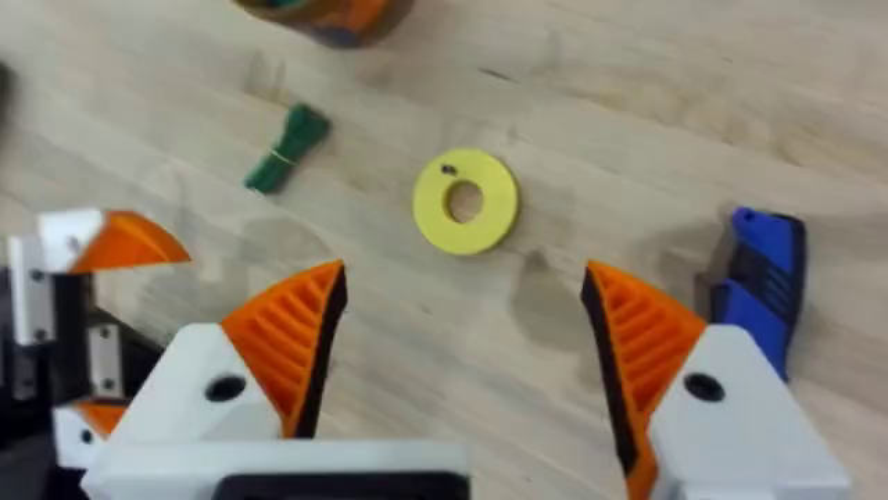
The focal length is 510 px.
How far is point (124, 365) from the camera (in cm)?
38.8
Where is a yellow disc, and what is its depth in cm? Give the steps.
Position in the image: (466, 165)
Opposite edges: (414, 202), (518, 202)
Span in pixels = 518 - 414 = 104 px
Real span: about 9.1 cm
Distance = focal length * real span / span in pixels = 510 * 9.1 / 104 = 44.6 cm
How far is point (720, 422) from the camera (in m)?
0.16
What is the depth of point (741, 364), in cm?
17.3
